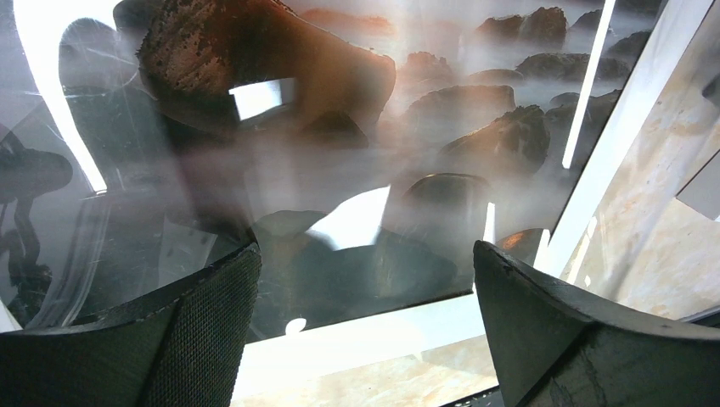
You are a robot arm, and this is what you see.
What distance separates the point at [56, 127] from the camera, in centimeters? The camera is 10.3 cm from the point at [56, 127].
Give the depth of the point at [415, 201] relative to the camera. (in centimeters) It's 16.5 cm away.
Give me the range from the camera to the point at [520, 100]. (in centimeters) That's 15.1 cm.
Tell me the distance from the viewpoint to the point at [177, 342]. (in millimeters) Looks like 83 mm.
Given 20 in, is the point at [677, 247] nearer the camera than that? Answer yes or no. yes
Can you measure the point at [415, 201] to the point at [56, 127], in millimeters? It's about 128 mm.
